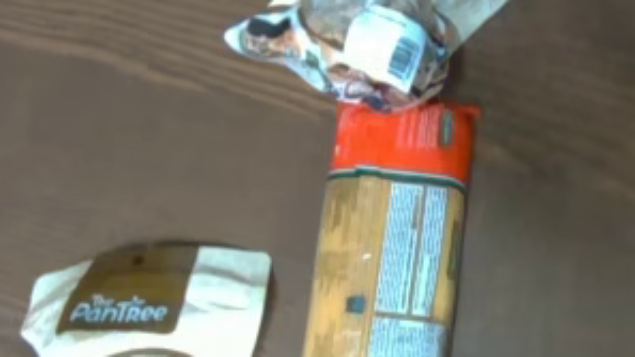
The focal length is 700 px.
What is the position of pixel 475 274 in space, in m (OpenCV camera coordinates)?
(0.096, 0.058, 0.411)

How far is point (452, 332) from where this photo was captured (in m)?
0.404

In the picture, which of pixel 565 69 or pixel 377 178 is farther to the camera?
pixel 565 69

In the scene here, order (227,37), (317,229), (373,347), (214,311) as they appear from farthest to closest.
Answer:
(227,37), (317,229), (214,311), (373,347)

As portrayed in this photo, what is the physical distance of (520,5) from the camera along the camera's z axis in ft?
1.492

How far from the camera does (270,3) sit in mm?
493

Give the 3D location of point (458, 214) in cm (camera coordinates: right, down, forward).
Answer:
(8.2, 2.1, 39.8)

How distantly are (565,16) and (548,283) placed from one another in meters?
0.177

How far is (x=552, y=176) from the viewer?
0.417 m

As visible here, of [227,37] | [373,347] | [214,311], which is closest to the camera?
[373,347]

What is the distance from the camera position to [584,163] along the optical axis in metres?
0.416

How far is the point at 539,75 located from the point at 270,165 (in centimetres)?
18.3

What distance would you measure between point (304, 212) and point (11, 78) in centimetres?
23.0

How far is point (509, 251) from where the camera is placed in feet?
1.345

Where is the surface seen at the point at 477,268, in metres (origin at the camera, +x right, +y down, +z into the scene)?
(0.098, 0.054, 0.411)

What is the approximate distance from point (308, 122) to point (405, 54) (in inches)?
3.40

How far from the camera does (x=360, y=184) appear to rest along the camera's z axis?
40.6cm

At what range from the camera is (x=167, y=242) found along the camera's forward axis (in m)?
0.460

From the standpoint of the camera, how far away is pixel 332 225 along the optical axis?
1.347ft

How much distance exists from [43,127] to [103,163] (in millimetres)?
52

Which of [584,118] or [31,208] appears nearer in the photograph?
[584,118]

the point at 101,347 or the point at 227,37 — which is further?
the point at 227,37

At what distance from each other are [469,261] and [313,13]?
183mm
